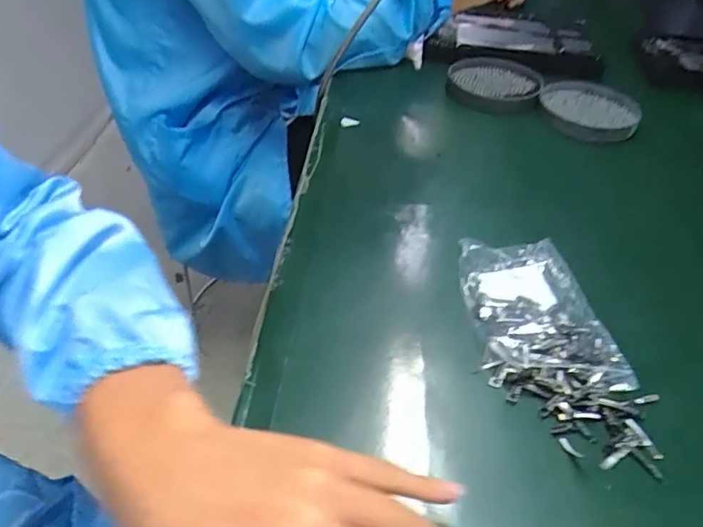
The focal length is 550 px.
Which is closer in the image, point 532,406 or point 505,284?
point 532,406

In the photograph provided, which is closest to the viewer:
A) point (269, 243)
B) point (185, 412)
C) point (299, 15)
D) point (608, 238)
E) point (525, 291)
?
point (185, 412)

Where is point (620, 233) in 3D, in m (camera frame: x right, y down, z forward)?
(0.244, -0.028, 0.483)

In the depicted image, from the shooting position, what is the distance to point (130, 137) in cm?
82.3

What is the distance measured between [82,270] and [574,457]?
0.295m

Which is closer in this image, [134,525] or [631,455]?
[134,525]

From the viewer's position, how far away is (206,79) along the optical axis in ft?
2.567

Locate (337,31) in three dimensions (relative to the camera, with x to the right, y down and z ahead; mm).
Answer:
(-16, -278, 662)

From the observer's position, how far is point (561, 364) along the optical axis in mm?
342

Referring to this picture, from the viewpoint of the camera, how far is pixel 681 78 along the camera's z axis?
74.8cm

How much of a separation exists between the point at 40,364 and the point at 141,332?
0.046 metres

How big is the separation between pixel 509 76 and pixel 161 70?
0.481m

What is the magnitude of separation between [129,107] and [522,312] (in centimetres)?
67.1

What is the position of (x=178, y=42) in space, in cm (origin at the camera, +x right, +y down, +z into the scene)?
(-23.6, -30.4, 77.9)

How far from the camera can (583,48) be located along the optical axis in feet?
2.546

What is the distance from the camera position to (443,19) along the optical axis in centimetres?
74.2

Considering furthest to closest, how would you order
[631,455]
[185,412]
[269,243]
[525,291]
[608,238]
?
1. [269,243]
2. [608,238]
3. [525,291]
4. [631,455]
5. [185,412]

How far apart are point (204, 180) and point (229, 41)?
0.608ft

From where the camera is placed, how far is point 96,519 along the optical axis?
45.1 cm

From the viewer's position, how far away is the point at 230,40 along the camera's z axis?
2.331ft

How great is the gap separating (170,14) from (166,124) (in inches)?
5.64

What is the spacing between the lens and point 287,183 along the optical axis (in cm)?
82.5

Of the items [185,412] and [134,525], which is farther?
[185,412]
